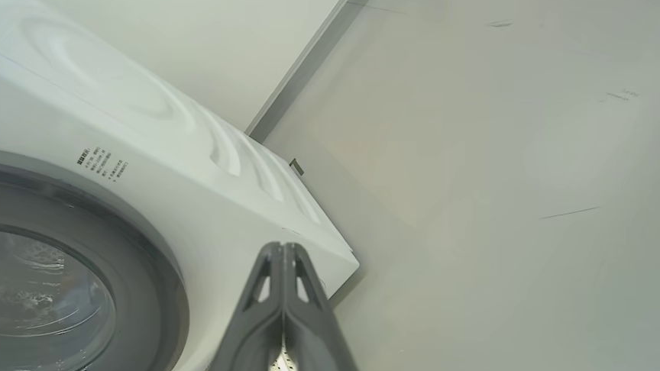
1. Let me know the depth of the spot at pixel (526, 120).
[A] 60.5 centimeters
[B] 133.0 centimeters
A
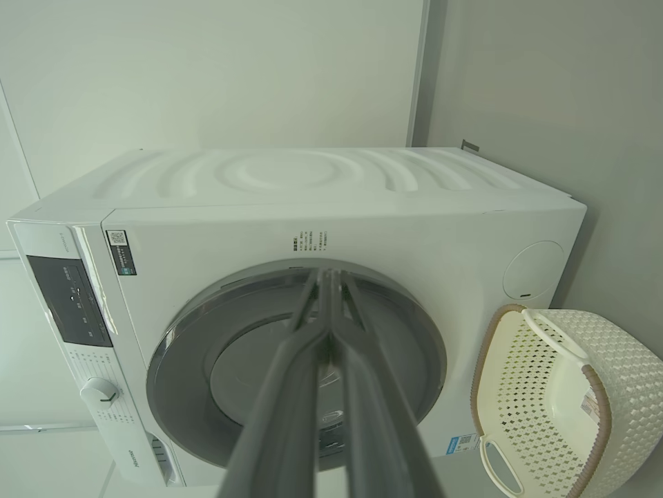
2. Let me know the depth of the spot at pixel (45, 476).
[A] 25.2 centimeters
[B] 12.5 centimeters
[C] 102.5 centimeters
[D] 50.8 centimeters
C
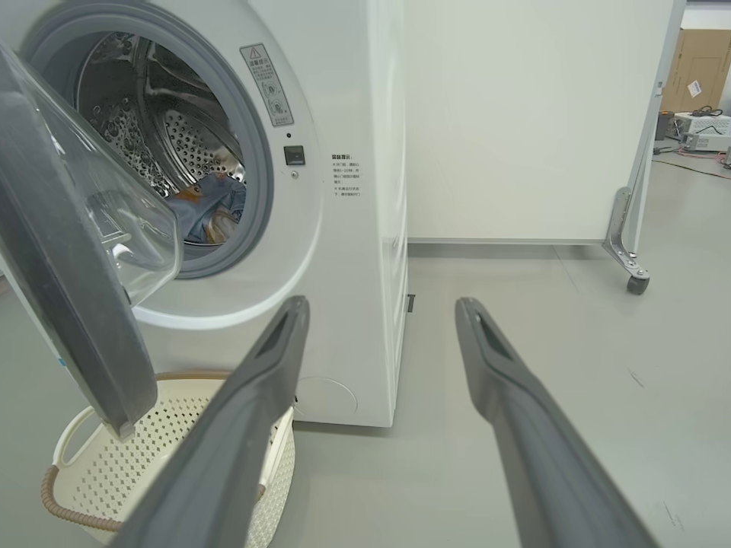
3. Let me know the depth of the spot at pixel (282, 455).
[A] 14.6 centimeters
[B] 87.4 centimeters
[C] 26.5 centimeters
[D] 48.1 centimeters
D
